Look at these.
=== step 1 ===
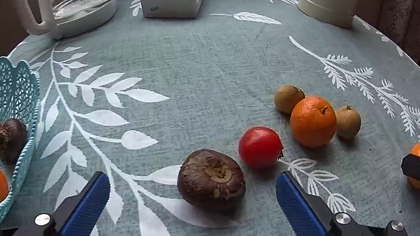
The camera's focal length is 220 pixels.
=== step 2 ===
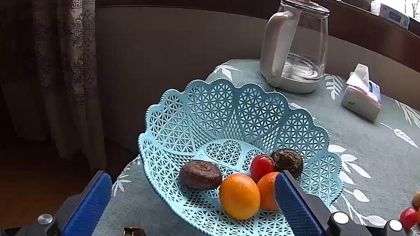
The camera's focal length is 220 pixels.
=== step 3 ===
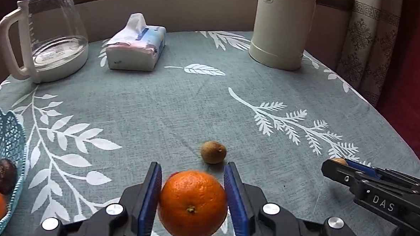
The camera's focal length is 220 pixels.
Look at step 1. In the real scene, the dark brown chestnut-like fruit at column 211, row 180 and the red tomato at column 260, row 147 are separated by 4.0 centimetres, point to point.
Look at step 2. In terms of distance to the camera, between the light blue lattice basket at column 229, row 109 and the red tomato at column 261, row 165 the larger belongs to the light blue lattice basket.
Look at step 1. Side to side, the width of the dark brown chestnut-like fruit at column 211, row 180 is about 4.1 centimetres.
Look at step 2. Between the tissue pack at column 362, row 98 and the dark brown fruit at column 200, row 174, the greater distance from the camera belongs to the tissue pack.
